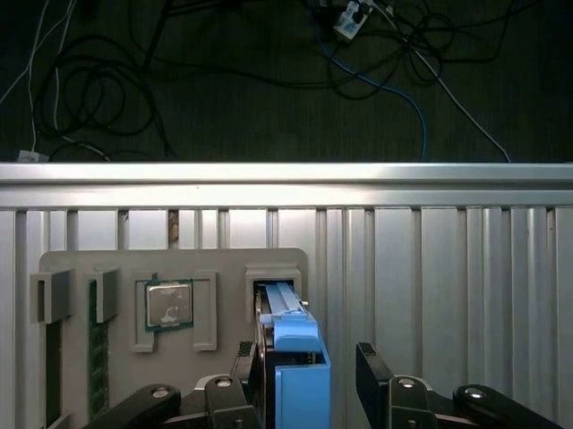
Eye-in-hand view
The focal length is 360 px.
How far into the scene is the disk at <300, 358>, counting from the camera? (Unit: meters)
0.135
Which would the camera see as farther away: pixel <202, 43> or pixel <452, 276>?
pixel <202, 43>
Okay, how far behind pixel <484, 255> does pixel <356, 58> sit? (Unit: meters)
0.841
